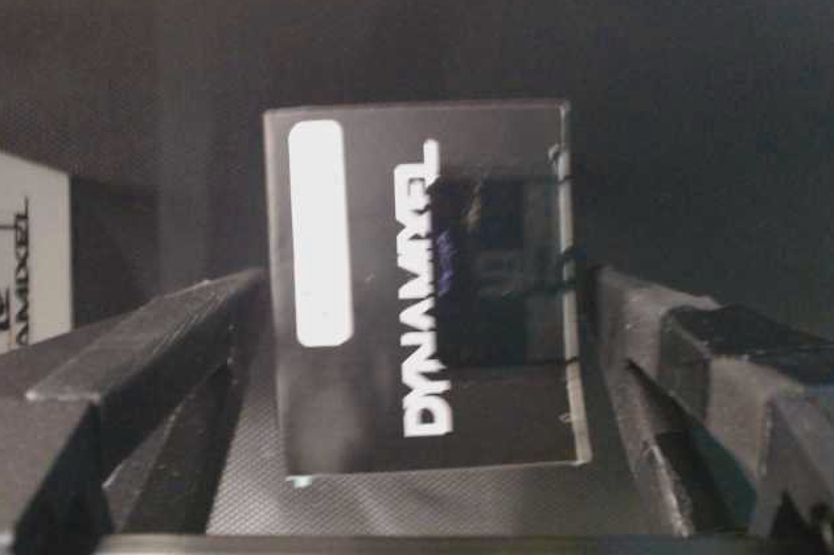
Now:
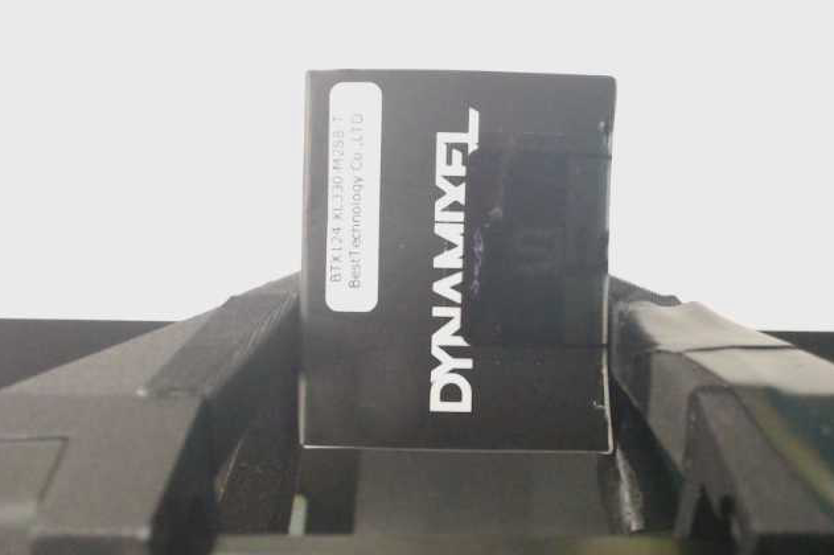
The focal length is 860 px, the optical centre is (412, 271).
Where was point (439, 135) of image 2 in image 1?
moved
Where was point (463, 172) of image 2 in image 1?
moved
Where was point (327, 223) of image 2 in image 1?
moved
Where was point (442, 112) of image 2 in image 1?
moved
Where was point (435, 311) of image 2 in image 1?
moved
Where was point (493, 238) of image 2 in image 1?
moved
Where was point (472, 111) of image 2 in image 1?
moved
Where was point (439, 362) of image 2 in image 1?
moved
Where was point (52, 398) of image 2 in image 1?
out of view
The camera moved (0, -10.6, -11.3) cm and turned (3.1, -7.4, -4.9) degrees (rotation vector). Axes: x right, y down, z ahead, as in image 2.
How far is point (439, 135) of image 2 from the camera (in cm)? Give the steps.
In image 1: it moved, so can't triangulate
Estimated depth ~ 14.0 cm
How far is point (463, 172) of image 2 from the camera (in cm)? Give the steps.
In image 1: it moved, so can't triangulate
Estimated depth ~ 14.0 cm
